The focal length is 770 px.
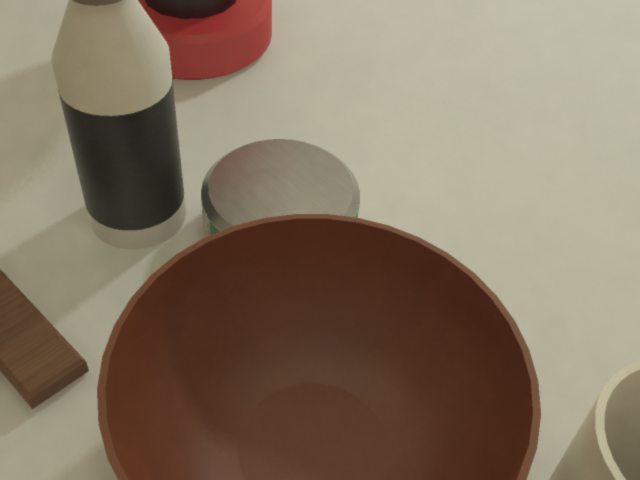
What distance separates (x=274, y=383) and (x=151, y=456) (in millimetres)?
74

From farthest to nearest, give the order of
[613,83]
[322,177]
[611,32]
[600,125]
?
[611,32], [613,83], [600,125], [322,177]

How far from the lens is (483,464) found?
31.0 cm

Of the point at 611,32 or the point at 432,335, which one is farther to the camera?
the point at 611,32

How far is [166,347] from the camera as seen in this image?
0.337m

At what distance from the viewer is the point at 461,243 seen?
0.437m

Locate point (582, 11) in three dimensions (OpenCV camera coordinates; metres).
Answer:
(0.210, -0.183, 0.618)

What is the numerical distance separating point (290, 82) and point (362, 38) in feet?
0.258

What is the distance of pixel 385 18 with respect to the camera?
1.953 feet

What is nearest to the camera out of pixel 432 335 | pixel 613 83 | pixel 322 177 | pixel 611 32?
pixel 432 335

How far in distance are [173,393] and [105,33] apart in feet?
0.521

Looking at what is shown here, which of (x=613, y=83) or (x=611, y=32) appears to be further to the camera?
(x=611, y=32)

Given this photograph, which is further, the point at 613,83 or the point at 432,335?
the point at 613,83

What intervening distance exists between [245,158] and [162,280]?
11.8cm

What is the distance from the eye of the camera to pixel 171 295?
33.5cm

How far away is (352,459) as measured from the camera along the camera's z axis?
0.339 meters

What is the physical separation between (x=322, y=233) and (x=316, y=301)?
1.41 inches

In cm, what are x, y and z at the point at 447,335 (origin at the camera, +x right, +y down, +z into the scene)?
(5.8, 4.3, 35.0)

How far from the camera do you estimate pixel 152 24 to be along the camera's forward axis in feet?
1.165

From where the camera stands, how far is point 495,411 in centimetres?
32.0

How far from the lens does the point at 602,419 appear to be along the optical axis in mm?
259

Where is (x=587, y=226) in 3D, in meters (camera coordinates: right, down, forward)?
(0.156, -0.008, 0.452)

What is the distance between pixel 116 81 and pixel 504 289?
0.225m
